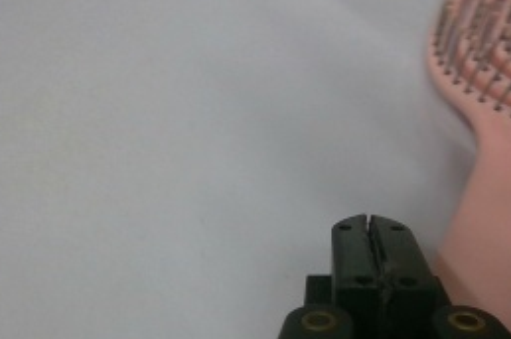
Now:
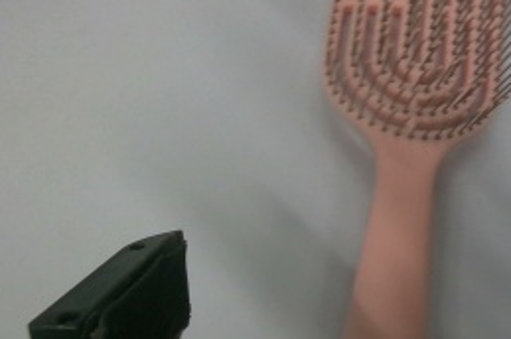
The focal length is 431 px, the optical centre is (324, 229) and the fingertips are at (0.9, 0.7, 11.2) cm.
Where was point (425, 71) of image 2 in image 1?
out of view
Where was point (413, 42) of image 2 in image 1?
out of view
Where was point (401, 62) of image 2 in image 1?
out of view
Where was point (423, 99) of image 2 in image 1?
out of view
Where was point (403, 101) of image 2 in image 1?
out of view
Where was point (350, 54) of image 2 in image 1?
[467, 26]
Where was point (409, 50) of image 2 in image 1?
out of view
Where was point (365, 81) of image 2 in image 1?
[480, 56]
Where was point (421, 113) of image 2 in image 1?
out of view
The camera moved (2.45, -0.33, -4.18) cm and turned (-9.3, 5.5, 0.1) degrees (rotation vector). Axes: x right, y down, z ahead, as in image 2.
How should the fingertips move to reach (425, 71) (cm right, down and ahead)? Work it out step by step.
In image 1: out of view, so can't triangulate
Depth by eye ≈ 15.6 cm
Right of the camera = (x − centre x) × depth ÷ focal length = (425 − 324) × 15.6 ÷ 431 = 3.7 cm
Down from the camera = (y − centre y) × depth ÷ focal length = (71 − 229) × 15.6 ÷ 431 = -5.7 cm
From the fingertips = (right, down, depth) − fingertips = (3.7, -5.7, 15.6) − (0.9, 0.7, 11.2) = (2.8, -6.4, 4.4) cm
If I closed now, would that point be between the fingertips? no
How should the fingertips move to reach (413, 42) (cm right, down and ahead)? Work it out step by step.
In image 1: out of view, so can't triangulate
Depth by eye ≈ 16.0 cm
Right of the camera = (x − centre x) × depth ÷ focal length = (413 − 324) × 16.0 ÷ 431 = 3.3 cm
Down from the camera = (y − centre y) × depth ÷ focal length = (42 − 229) × 16.0 ÷ 431 = -6.9 cm
From the fingertips = (right, down, depth) − fingertips = (3.3, -6.9, 16.0) − (0.9, 0.7, 11.2) = (2.4, -7.6, 4.8) cm
If I closed now, would that point be between the fingertips? no
